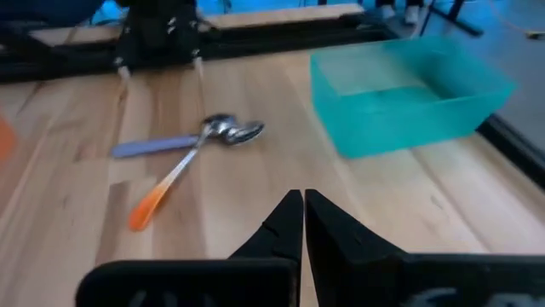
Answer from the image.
| the spot at pixel x=154, y=197 depth | 252 millimeters |
| the spot at pixel x=162, y=15 depth | 386 millimeters |
| the spot at pixel x=483, y=16 camera depth | 2731 millimeters |
| the spot at pixel x=197, y=121 compared to the spot at pixel x=494, y=49, nearer | the spot at pixel x=197, y=121 |
| distance camera to the spot at pixel x=520, y=191 | 265 millimeters |
| spatial distance the spot at pixel x=162, y=15 to the spot at pixel x=483, y=16 | 3431 millimeters |
